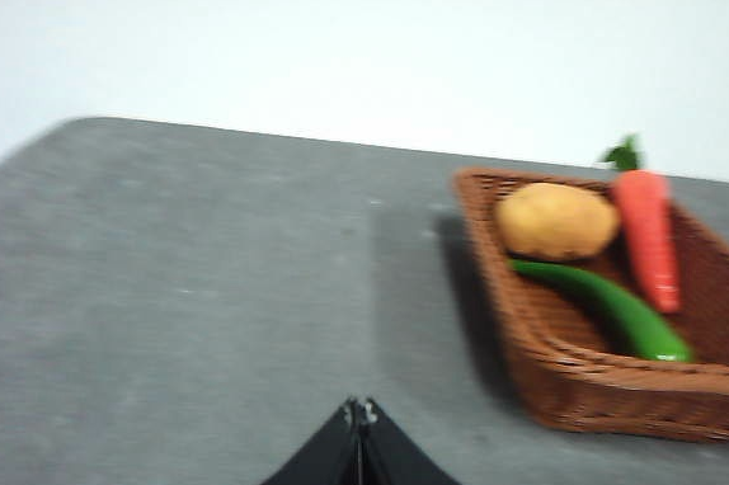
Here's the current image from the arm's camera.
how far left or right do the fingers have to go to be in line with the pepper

right 16.3 centimeters

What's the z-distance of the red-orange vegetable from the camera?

44.9 centimeters

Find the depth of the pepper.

37.6 centimeters

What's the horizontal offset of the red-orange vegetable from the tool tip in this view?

right 22.6 centimeters

